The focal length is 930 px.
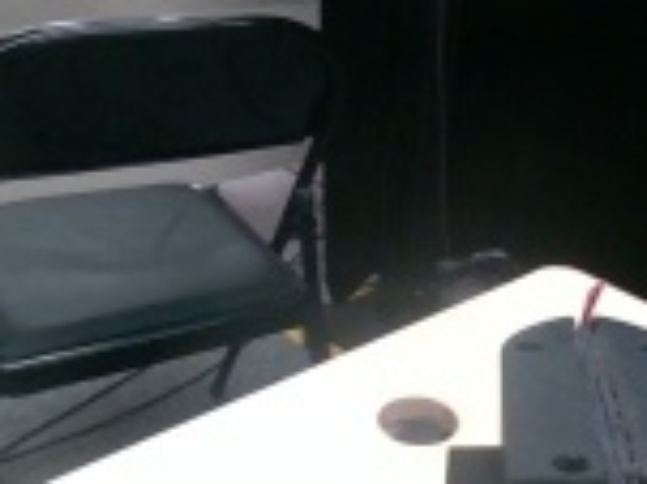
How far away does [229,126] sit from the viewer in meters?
1.108

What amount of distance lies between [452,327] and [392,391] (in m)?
0.096

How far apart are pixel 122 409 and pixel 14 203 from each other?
0.431 m

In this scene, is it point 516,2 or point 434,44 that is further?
point 434,44

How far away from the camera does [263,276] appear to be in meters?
1.219

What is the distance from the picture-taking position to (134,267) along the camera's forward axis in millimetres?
1217

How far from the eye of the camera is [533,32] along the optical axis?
4.960ft

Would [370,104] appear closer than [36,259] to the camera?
No

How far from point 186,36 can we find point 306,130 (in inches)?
9.45

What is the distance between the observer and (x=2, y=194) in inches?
61.78

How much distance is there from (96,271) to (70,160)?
218 millimetres

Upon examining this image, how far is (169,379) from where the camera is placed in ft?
5.595

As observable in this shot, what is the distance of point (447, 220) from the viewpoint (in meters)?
1.785

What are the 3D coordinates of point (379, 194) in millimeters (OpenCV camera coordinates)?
(111, -88, 1802)

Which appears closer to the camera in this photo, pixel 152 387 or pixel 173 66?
pixel 173 66

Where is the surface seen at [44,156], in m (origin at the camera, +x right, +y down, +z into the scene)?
(-0.270, -0.082, 1.003)

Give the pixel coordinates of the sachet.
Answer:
(593, 306)

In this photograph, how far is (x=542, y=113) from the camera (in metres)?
1.534
